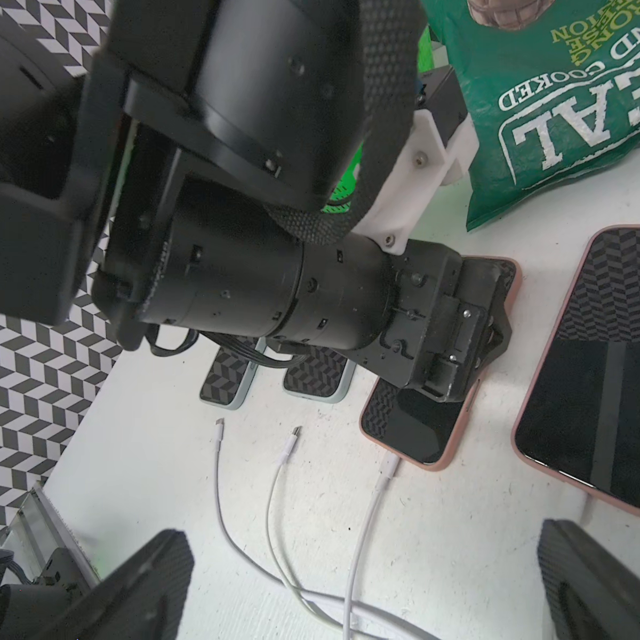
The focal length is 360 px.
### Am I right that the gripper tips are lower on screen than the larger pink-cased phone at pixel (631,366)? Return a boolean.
True.

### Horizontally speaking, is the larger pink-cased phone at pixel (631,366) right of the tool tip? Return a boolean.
True

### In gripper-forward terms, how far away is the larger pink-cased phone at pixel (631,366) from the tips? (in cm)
Still 9.3 cm.

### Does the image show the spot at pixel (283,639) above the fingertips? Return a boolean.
False.

